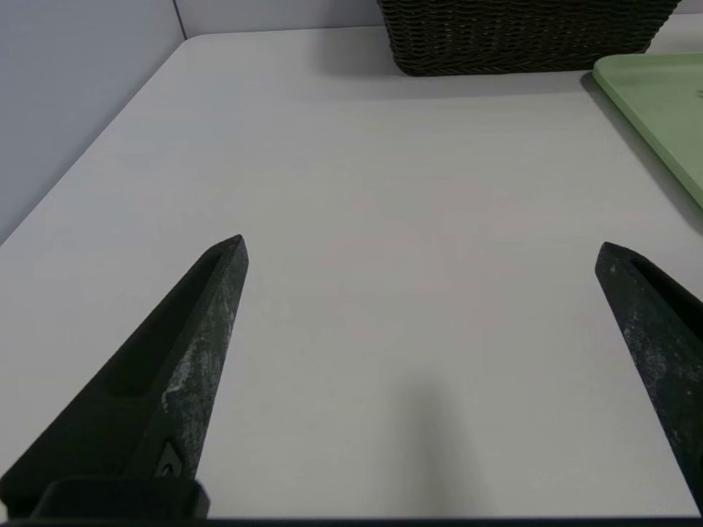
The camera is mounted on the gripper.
### Pixel 133,150 — depth (mm)?
376 millimetres

### Between pixel 30,189 and pixel 481,341, which is nearer the lens?
pixel 481,341

### Compute the depth of pixel 88,304 in camera coordinates. Use mm.
252 millimetres

